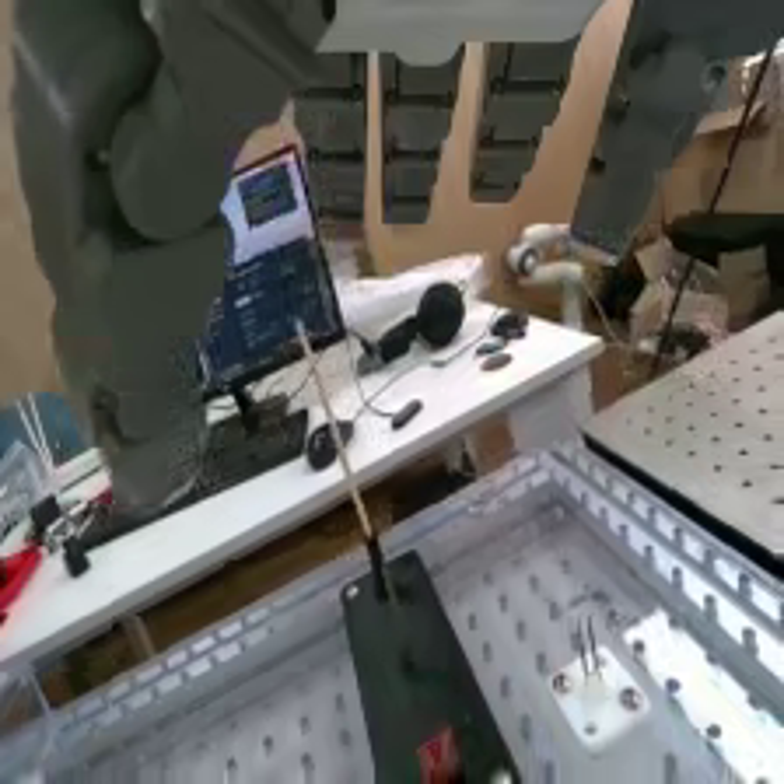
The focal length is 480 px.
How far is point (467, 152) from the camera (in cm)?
256.8
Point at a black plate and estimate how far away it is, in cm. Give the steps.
Location: (418, 673)
Endpoints: (357, 688), (470, 665)
Apparent span = √((470 - 357)² + (688 - 665)²) = 115 px
Real span ≈ 7.3 cm
Depth = focal length × real span / apparent span = 480 × 7.3 / 115 = 30.5 cm
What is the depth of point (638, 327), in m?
2.11
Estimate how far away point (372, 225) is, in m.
2.50
